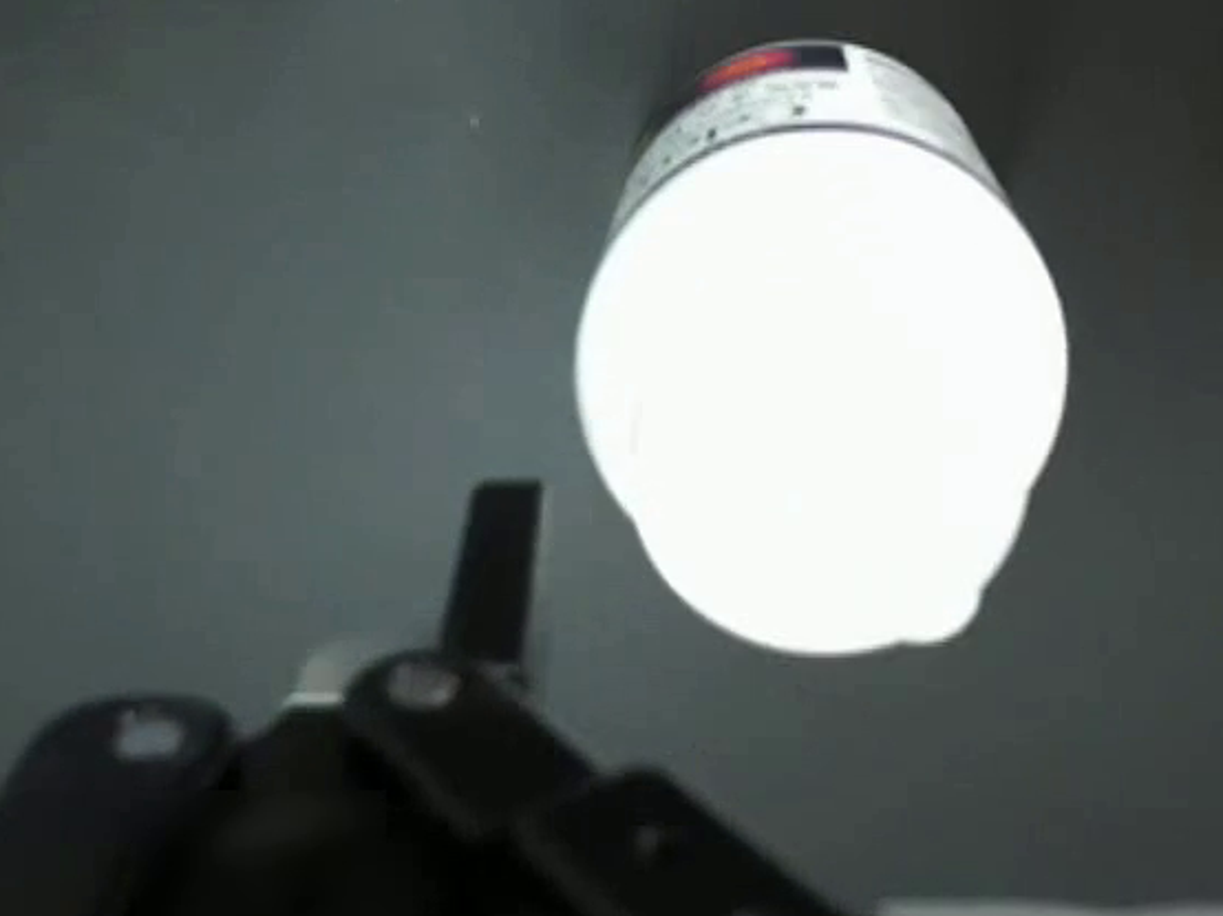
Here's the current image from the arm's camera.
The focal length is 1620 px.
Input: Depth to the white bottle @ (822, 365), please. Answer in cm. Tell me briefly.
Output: 16.4 centimeters, roughly.
